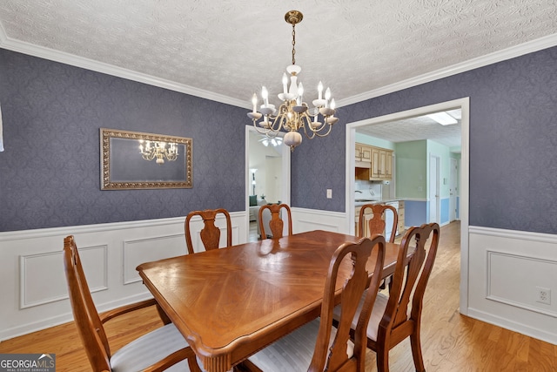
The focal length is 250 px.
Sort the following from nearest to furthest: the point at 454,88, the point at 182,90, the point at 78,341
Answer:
1. the point at 78,341
2. the point at 454,88
3. the point at 182,90

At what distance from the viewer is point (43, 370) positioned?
1.76 m

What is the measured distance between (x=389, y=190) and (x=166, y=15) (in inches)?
250

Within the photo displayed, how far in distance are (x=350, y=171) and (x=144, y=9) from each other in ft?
8.99

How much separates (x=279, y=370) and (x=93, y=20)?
2.47 m

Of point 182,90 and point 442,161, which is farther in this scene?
point 442,161

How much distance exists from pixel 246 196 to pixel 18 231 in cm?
230

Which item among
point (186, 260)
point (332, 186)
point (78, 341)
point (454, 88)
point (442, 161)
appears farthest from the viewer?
point (442, 161)

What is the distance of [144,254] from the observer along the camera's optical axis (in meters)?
2.72

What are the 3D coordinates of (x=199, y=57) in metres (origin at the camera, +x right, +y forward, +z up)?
(-0.72, 2.29, 1.18)

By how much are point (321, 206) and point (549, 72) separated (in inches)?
103

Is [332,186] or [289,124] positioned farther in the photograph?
[332,186]

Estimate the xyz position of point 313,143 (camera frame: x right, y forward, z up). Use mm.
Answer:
(542, 3857, 656)

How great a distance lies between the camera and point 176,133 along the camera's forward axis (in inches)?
116

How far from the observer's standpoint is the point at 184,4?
63.6 inches

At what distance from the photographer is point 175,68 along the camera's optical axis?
8.28 ft

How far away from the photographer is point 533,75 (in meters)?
2.09

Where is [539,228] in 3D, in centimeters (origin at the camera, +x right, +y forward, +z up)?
(216, 208, -35)

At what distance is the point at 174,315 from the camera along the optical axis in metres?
1.02

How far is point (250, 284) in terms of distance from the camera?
131 centimetres

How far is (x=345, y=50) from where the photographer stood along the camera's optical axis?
2133mm

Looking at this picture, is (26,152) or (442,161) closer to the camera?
(26,152)

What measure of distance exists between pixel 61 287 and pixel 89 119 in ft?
5.17
